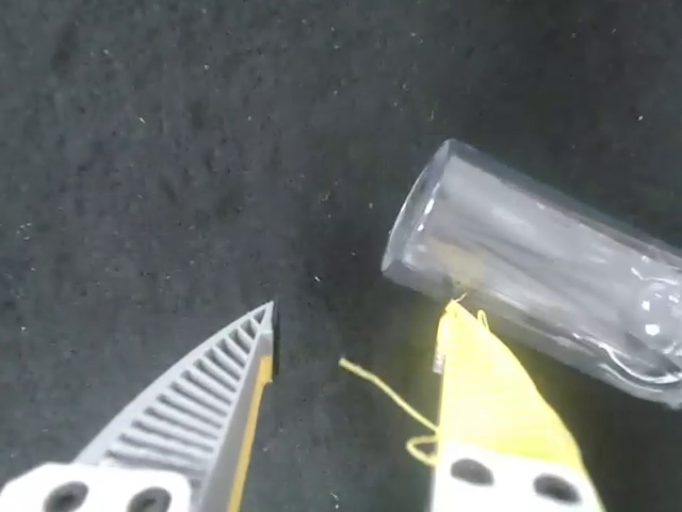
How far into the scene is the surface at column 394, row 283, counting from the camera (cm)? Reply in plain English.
The depth of the surface at column 394, row 283 is 15.8 cm.
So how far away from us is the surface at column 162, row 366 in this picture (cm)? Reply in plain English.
The range from the camera to the surface at column 162, row 366 is 16.2 cm.
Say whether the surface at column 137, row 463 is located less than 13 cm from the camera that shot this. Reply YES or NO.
YES.
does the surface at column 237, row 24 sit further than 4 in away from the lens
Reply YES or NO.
YES.
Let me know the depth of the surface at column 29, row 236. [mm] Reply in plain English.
Seen from the camera, the surface at column 29, row 236 lies at a depth of 164 mm.
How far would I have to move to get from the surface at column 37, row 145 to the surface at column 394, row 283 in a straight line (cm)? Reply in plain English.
The distance from the surface at column 37, row 145 to the surface at column 394, row 283 is 12.9 cm.
